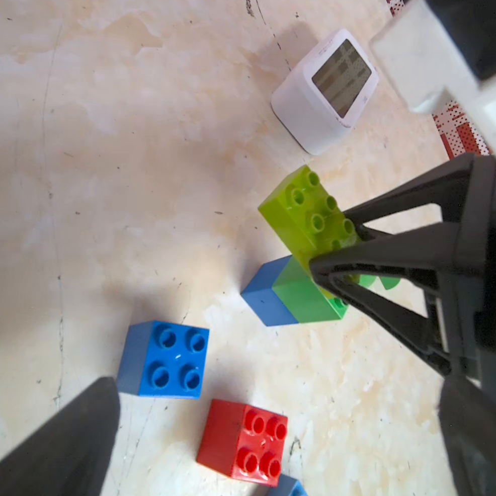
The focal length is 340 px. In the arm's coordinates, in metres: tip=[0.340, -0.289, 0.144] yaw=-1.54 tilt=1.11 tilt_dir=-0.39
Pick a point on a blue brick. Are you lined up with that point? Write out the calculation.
Blue brick: at (164, 352)
Spot straight below the gripper: (155, 395)
Gap right in the picture ~ 0.002 m
Gap up in the picture ~ 0.017 m
Picture right, in the arm's axes = (cos(yaw), sin(yaw)) = (cos(-1.54), sin(-1.54)) = (0.031, -1.000)
Picture up, in the arm's axes = (-sin(yaw), cos(yaw)) = (1.000, 0.031)
Move = gap right * picture right + gap up * picture up = 0.002 * (0.031, -1.000) + 0.017 * (1.000, 0.031) = (0.017, -0.001) m
Target = tip + move = (0.340, -0.289) + (0.017, -0.001) = (0.357, -0.290) m
Length of the move = sqrt(0.017**2 + (-0.001)**2) = 0.017 m
Lined up (within 0.02 m)? 0.017 < 0.02, so yes
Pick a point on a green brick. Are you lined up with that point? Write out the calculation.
Green brick: at (302, 296)
Spot straight below the gripper: (155, 395)
Gap right in the picture ~ 0.074 m
Gap up in the picture ~ 0.050 m
Picture right, in the arm's axes = (cos(yaw), sin(yaw)) = (cos(-1.54), sin(-1.54)) = (0.031, -1.000)
Picture up, in the arm's axes = (-sin(yaw), cos(yaw)) = (1.000, 0.031)
Move = gap right * picture right + gap up * picture up = 0.074 * (0.031, -1.000) + 0.050 * (1.000, 0.031) = (0.052, -0.072) m
Target = tip + move = (0.340, -0.289) + (0.052, -0.072) = (0.392, -0.361) m
Length of the move = sqrt(0.052**2 + (-0.072)**2) = 0.089 m
Lined up (within 0.02 m)? 0.089 >= 0.02, so no
